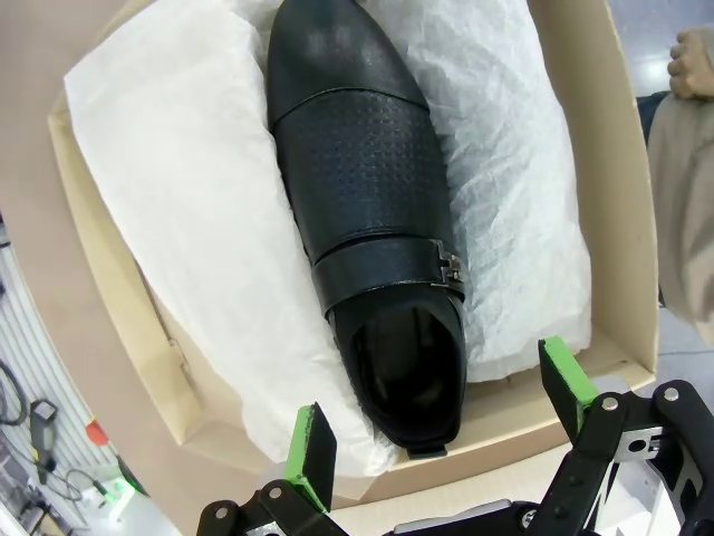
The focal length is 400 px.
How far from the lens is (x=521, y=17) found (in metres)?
0.181

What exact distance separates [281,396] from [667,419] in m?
0.224

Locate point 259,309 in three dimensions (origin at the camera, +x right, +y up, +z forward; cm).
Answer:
(-5.7, -2.0, 22.9)

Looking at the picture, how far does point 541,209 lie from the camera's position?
0.208m

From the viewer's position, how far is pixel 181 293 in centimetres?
24.5

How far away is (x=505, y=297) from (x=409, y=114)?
0.390ft

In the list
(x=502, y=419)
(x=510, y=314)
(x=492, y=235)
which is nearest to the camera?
(x=492, y=235)

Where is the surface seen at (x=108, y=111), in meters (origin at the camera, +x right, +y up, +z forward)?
(-0.153, 0.101, 0.201)

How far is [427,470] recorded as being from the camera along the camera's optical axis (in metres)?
0.404

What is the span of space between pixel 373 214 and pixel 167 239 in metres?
0.131

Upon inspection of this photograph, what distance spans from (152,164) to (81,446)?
0.638 metres

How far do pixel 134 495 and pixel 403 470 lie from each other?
480 mm

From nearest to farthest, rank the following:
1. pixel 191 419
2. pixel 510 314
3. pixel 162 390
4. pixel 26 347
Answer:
1. pixel 510 314
2. pixel 162 390
3. pixel 191 419
4. pixel 26 347

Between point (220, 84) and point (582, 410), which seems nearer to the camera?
point (582, 410)

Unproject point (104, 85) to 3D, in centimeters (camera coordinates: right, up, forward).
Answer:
(-15.8, 11.8, 19.7)

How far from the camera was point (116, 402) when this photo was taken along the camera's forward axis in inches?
15.51

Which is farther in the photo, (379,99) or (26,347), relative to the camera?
(26,347)

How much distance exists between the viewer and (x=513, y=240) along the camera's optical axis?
21.4cm

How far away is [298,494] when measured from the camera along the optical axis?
0.099 m

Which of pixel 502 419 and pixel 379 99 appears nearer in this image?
pixel 379 99

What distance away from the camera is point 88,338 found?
37.0 centimetres

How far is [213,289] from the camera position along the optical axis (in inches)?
9.25

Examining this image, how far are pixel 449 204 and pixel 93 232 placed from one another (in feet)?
0.932
